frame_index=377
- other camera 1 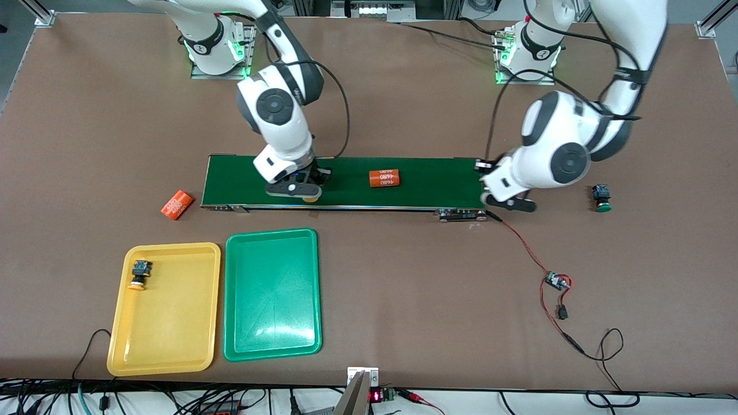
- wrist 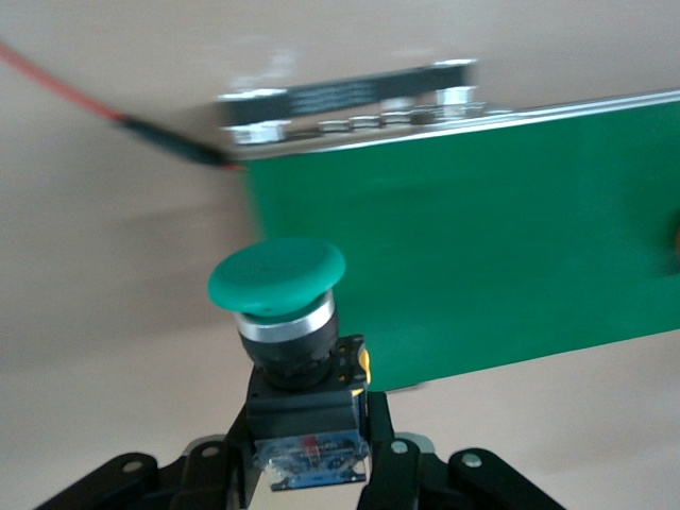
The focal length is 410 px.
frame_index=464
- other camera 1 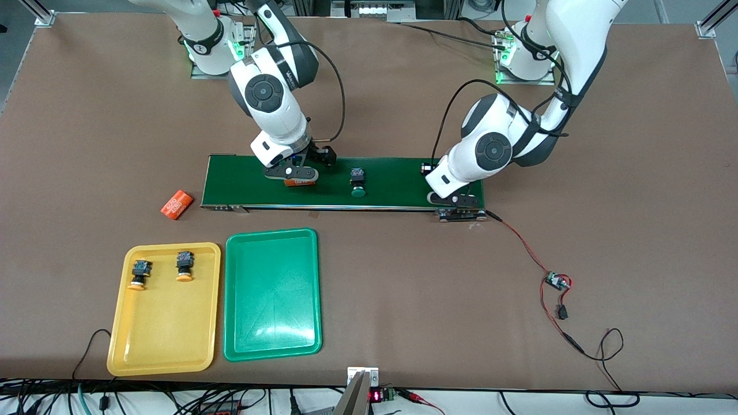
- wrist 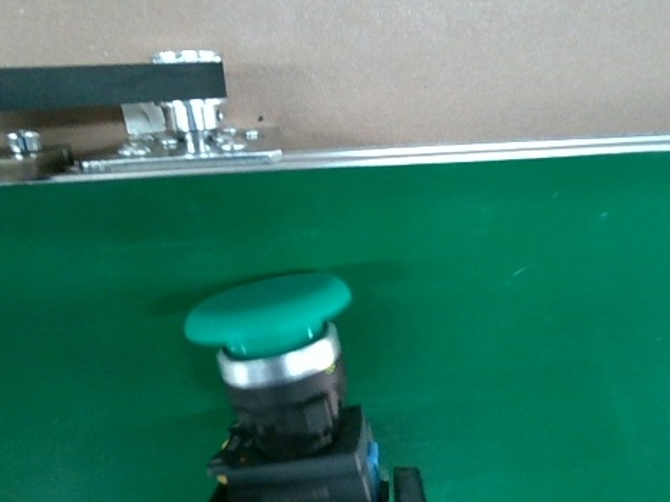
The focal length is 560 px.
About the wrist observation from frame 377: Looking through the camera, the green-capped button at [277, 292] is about 10.9 cm away.
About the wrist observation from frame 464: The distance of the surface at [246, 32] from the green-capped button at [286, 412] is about 13.5 cm.
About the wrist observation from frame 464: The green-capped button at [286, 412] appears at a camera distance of 11.7 cm.
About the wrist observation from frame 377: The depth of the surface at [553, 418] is 40.8 cm.
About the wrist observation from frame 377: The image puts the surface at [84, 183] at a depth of 23.6 cm.
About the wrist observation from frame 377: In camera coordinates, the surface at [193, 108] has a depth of 22.8 cm.
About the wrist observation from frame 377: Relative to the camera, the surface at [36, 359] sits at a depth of 28.3 cm.
